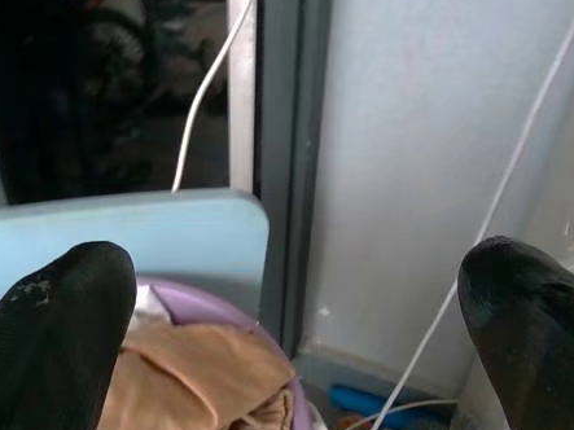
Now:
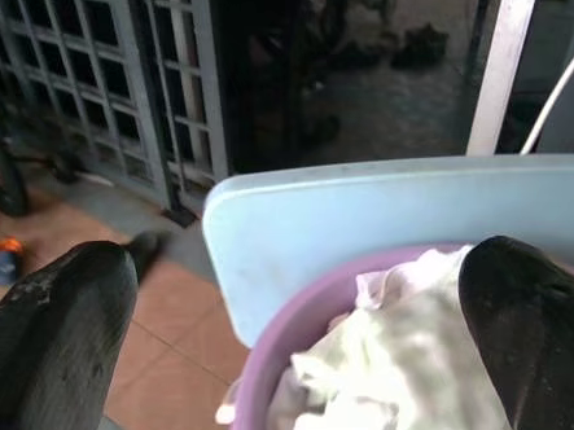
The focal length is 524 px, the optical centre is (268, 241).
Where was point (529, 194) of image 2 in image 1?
[172, 215]
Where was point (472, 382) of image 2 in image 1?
hidden
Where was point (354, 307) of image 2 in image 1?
hidden
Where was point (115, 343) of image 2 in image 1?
on the gripper
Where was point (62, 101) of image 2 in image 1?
out of view
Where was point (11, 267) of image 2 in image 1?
out of view
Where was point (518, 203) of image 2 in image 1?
[166, 224]
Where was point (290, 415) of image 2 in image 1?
out of view
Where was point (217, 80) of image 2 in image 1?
out of view
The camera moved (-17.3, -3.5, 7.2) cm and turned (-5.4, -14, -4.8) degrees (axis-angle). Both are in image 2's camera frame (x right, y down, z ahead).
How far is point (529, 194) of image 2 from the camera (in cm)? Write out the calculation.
Match in image 1: (172, 215)
Lens distortion: small
With the camera's turn undone = (172, 215) rotated by (5.4, 14, 4.8) degrees = (305, 163)
Parallax in x = 305 - 529 = -224 px
Pixels from centre = 305 - 268 = 37 px
Depth = (focal length * move right - pixels from centre * move ahead) / parallax = (524 * (-17.3) - 37 * 7.2) / (-224) = (-9065.2 - 266.4) / (-224) = -9331.6 / (-224) = 41.7 cm
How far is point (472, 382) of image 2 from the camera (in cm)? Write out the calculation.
Match in image 1: hidden, so can't triangulate
Estimated depth ≈ 27.2 cm
